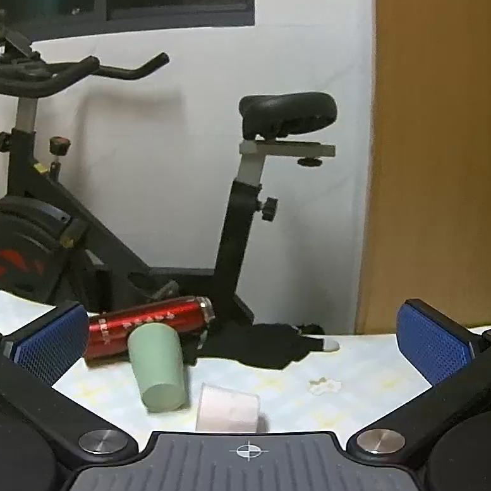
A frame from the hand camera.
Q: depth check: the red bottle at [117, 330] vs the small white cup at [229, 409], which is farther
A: red bottle
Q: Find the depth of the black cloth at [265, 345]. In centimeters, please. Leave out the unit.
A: 63.6
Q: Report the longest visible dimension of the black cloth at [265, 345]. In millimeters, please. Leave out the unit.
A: 179
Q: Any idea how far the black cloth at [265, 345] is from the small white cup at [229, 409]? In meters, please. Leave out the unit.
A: 0.185
